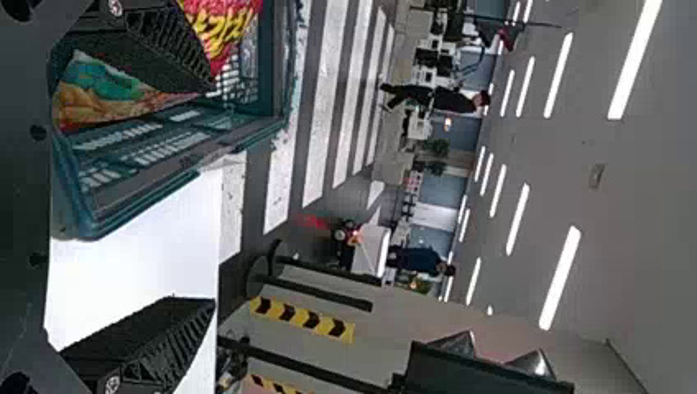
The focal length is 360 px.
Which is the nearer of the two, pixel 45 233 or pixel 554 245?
pixel 45 233

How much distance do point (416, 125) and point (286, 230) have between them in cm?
665.2

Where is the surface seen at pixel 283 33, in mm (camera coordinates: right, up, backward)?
(-75, 187, -410)

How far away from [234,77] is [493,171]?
9720mm

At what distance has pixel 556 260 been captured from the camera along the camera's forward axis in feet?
13.493

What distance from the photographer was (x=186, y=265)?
575 millimetres

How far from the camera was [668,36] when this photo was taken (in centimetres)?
286.7

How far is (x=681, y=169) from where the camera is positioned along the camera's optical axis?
238.1cm

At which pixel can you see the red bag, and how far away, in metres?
[239,20], 0.359 metres

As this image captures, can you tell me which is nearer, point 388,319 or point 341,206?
point 388,319

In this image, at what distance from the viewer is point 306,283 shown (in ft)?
10.119

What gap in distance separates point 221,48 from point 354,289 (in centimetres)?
290.9

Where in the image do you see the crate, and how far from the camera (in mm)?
(165, 181), 274 mm

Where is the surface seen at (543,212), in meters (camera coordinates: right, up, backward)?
(2.706, -0.241, -4.933)

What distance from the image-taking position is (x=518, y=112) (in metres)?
7.894

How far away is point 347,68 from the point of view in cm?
379.7

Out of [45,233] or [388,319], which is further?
[388,319]

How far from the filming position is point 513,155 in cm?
749.5

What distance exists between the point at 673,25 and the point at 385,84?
144.76 inches
